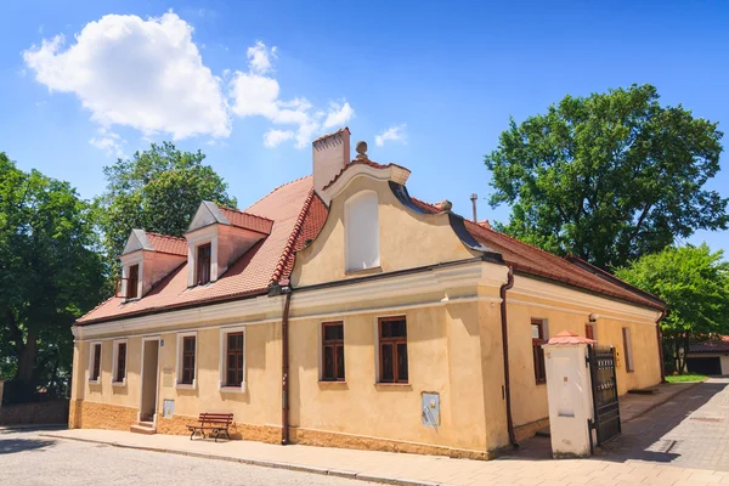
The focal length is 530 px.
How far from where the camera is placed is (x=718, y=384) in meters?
22.9

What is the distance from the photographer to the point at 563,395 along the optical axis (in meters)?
9.55

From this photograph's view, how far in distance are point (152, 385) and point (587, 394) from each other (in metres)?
14.9

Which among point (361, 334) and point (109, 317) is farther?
point (109, 317)

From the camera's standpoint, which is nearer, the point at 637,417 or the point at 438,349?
the point at 438,349

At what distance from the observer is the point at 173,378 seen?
16.8 meters

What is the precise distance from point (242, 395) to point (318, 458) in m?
4.25

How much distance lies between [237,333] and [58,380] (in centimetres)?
3884

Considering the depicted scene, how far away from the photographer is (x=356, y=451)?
11.4 meters

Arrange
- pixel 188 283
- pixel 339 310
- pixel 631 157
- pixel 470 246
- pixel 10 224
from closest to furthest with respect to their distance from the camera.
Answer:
1. pixel 470 246
2. pixel 339 310
3. pixel 188 283
4. pixel 10 224
5. pixel 631 157

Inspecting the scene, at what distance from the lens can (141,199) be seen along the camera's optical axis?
32.3 m

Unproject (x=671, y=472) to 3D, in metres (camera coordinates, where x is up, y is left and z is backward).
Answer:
(-3.49, -4.67, -8.03)

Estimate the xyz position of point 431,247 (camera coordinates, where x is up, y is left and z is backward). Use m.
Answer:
(-0.09, -1.39, -10.84)

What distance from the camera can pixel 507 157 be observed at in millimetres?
41188

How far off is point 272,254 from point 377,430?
21.8 ft

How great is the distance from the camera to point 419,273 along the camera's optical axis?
10.8m

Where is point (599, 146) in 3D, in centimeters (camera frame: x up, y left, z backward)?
(631, -1535, -3441)

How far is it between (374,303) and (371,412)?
7.72ft

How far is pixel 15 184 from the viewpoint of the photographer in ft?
103

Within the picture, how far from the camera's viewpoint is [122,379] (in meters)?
20.0

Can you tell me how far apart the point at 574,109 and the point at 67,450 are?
36652 millimetres

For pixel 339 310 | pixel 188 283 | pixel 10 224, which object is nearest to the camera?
pixel 339 310
